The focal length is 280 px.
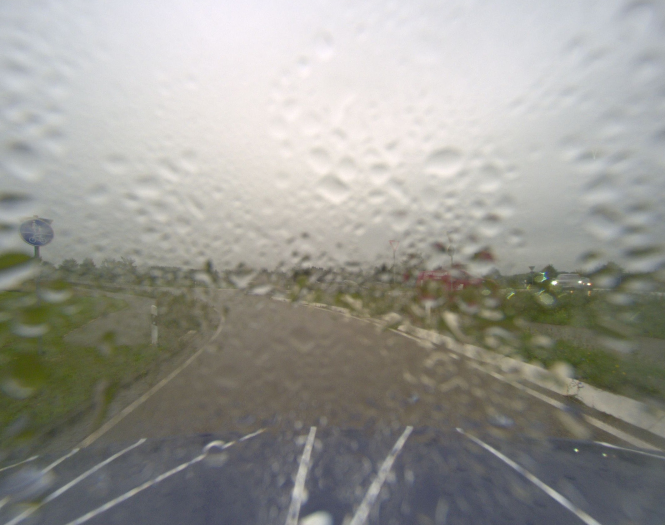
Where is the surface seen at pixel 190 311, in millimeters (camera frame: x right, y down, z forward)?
(-5250, 1837, 10059)

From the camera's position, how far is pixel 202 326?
9.36 meters

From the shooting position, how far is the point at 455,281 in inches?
732

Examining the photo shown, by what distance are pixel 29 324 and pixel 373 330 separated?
42.7ft

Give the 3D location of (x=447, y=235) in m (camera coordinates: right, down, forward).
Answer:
(6.09, -1.39, 15.81)

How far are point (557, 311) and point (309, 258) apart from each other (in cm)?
3615

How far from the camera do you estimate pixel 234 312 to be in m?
16.0

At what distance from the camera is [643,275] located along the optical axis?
174 ft

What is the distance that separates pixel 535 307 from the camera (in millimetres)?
9176

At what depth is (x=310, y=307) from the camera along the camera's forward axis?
1695 centimetres

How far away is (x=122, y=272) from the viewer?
235 feet

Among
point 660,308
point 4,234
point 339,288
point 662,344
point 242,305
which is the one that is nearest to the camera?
point 4,234

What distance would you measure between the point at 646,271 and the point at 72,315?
82.4 meters

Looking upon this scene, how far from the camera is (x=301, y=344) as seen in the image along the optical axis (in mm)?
7400

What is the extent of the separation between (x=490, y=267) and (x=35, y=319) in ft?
298

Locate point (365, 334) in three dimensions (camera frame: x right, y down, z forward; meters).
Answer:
(0.95, 2.14, 8.36)

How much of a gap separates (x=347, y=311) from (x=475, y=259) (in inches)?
619

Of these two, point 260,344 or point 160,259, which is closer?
point 160,259

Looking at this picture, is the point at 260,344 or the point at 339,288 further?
the point at 339,288

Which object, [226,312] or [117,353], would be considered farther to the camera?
[226,312]

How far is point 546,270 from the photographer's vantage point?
67.9m

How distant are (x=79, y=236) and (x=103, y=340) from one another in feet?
11.6

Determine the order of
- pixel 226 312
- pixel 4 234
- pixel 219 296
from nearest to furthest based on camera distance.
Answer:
pixel 4 234
pixel 226 312
pixel 219 296
